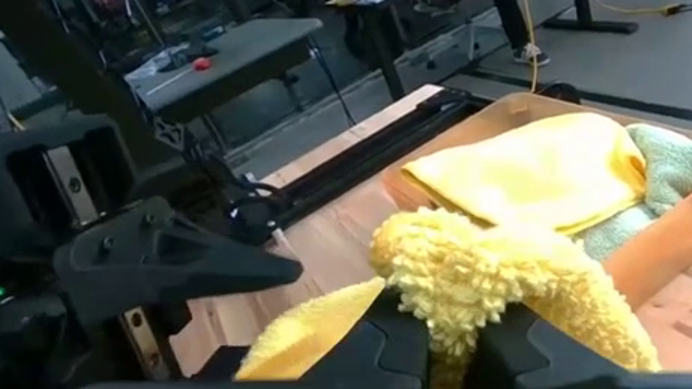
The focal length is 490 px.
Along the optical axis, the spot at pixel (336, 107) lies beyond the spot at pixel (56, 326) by 329.8 cm.
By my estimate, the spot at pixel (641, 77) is 228.1 cm from the camera.
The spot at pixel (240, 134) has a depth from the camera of 347.5 cm.
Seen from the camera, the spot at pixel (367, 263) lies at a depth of 47.7 cm.
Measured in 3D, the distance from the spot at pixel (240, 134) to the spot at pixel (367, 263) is 312.5 cm.
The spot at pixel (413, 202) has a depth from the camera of 44.5 cm.
